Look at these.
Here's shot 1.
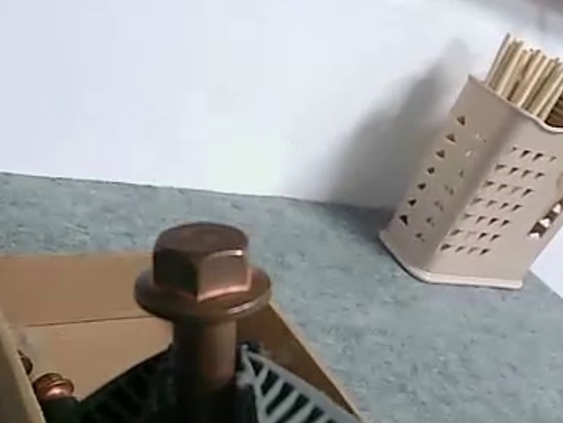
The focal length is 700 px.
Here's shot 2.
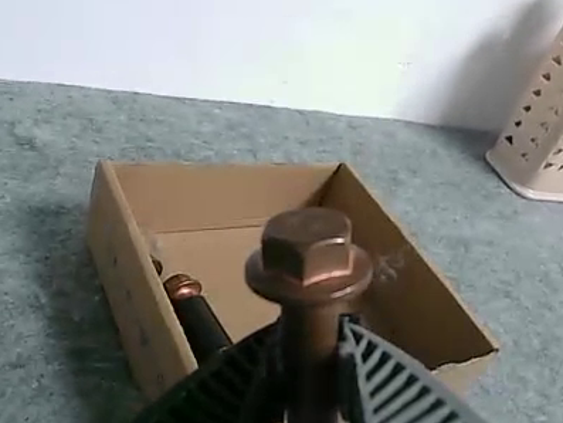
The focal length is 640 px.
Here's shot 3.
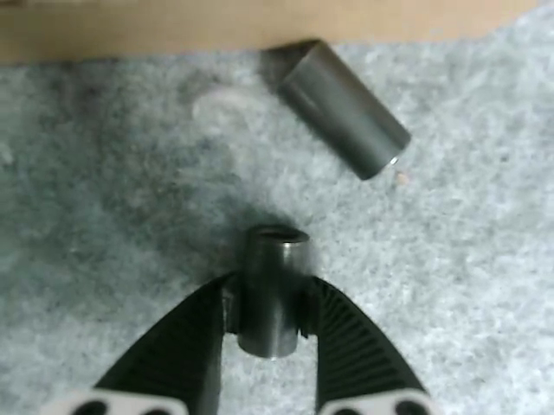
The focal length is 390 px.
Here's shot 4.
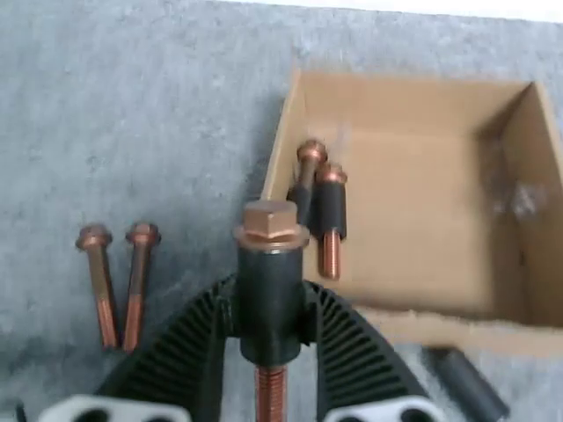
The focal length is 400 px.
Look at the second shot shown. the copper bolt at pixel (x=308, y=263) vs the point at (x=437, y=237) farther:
the point at (x=437, y=237)
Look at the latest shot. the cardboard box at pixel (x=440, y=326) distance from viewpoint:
188 millimetres
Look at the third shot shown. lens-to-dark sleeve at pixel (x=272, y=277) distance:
114 millimetres
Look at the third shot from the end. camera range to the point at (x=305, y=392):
119 millimetres
